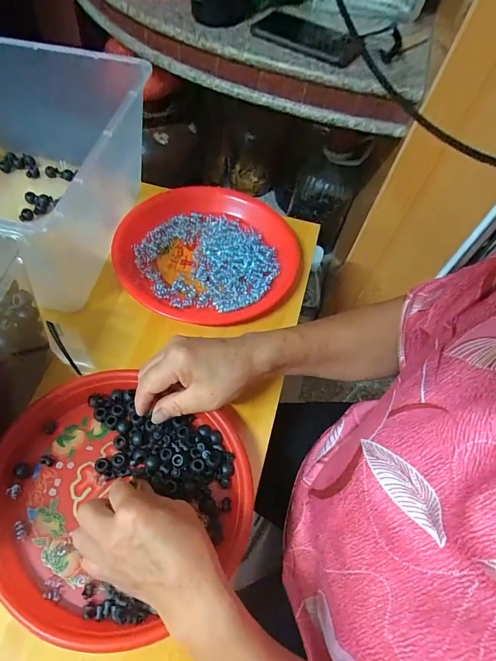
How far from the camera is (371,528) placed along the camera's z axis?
231 mm

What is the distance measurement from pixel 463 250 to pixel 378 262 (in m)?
0.154

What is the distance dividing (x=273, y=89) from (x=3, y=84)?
39.8 cm

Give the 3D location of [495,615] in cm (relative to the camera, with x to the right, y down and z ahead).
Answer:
(11.5, 13.6, 16.8)

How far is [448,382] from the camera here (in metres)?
0.237

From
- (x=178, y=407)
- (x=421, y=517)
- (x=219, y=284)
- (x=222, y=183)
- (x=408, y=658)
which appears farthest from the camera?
(x=222, y=183)

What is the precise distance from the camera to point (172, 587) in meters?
0.212

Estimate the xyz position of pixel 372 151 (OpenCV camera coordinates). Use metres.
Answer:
(0.258, -0.372, 0.946)

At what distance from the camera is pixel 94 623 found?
0.803ft

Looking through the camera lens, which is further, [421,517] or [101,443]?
[101,443]

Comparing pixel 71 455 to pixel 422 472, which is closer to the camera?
pixel 422 472

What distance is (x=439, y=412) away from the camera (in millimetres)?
228

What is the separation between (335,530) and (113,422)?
0.223m

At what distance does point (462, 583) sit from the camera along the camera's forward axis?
18.5 centimetres

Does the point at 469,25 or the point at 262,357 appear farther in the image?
the point at 469,25

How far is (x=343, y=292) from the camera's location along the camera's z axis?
914 millimetres

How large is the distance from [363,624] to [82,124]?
66.3 cm

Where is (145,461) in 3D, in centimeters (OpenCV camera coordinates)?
(-10.0, 12.8, 32.4)

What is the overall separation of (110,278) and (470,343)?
392 mm

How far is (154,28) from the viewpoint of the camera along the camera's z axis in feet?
2.258

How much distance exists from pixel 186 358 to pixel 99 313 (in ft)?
0.659

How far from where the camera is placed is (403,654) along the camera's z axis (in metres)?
0.177

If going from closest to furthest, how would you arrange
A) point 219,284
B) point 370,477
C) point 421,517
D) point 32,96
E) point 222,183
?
1. point 421,517
2. point 370,477
3. point 219,284
4. point 32,96
5. point 222,183
